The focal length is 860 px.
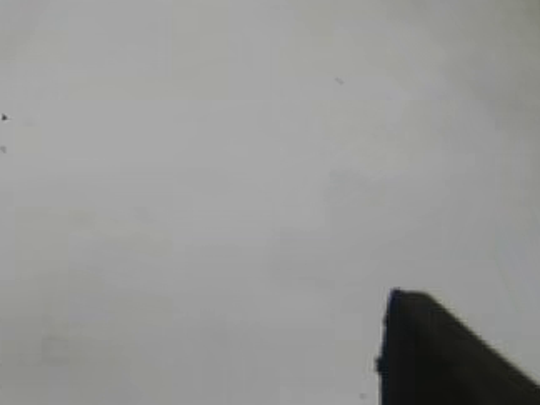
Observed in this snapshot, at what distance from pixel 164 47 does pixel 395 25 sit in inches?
4.91

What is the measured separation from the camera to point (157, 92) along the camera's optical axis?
0.433 metres

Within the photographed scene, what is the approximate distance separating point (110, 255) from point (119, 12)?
15.0 centimetres

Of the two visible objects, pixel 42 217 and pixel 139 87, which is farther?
pixel 139 87

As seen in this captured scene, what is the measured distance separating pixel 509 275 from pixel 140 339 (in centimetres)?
16.2

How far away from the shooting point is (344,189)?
0.409 m

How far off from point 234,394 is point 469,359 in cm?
25.7

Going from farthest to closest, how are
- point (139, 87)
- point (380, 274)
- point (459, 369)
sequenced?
point (139, 87) > point (380, 274) > point (459, 369)

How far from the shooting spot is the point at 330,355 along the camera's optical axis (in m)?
0.365

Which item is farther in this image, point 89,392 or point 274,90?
point 274,90

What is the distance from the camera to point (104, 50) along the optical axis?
0.445 meters

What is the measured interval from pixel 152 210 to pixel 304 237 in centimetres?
7.0

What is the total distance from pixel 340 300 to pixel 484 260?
67 millimetres

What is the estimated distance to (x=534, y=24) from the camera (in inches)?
18.63

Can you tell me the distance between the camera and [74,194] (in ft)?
1.305

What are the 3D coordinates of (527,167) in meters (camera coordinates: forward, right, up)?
(0.422, 0.121, 0.017)

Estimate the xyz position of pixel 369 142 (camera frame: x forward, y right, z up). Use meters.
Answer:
(0.425, 0.048, 0.029)

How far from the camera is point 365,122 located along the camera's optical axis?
0.431 meters

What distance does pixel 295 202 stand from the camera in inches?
15.87

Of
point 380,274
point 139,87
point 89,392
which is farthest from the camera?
point 139,87

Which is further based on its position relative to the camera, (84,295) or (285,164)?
(285,164)

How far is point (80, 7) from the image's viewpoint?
461mm

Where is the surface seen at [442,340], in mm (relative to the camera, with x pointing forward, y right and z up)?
(111, 21, -17)
